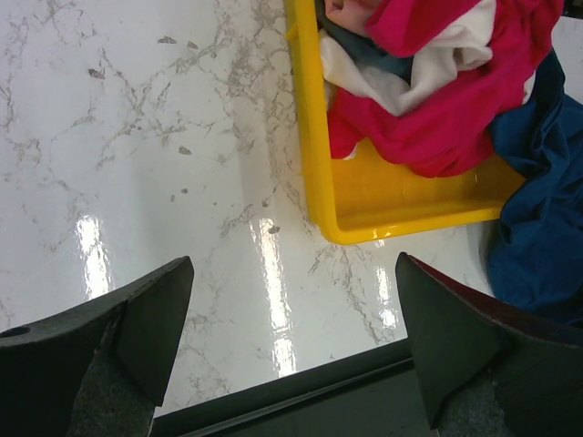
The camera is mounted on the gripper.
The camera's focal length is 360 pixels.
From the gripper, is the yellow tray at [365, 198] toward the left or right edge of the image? right
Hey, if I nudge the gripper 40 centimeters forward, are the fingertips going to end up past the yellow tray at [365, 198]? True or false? True
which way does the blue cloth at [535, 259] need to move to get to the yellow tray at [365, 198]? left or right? left
